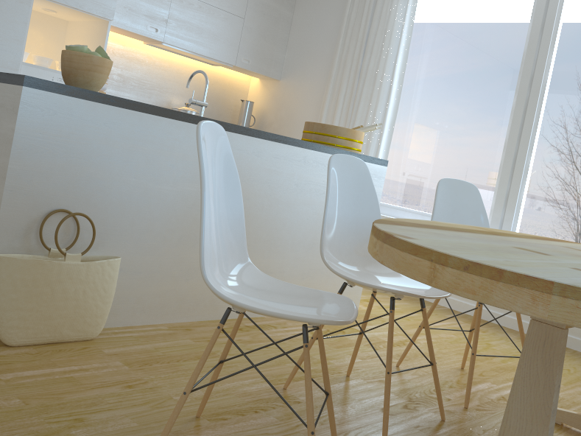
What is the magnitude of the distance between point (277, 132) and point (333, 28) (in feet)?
3.53

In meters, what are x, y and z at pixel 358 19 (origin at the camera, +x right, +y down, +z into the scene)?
(0.58, -1.68, 5.45)

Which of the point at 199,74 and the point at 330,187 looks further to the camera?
the point at 199,74

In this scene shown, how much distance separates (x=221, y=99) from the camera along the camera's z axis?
20.0 ft

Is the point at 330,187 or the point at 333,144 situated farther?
the point at 333,144

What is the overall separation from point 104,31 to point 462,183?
8.97 ft

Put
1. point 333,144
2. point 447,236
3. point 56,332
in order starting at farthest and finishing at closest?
1. point 333,144
2. point 56,332
3. point 447,236

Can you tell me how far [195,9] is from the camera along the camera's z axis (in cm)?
516

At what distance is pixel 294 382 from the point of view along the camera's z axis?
2558mm

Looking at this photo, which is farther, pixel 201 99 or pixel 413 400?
pixel 201 99

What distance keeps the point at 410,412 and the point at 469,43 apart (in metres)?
3.34

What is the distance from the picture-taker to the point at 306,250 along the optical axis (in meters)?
3.63

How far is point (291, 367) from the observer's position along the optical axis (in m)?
2.74

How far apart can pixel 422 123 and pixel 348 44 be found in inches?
38.1

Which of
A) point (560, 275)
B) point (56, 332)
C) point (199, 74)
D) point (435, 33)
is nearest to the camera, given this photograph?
point (560, 275)

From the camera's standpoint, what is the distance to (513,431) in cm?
156

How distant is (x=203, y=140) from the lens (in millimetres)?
1691

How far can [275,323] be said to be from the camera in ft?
11.1

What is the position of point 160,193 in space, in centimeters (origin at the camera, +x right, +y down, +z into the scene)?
(-56, -11, 279)

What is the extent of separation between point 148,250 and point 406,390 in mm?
1225

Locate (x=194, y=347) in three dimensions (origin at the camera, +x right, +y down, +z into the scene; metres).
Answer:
(-0.40, 0.53, 2.71)

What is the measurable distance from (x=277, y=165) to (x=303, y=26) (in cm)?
302

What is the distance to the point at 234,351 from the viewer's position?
278cm
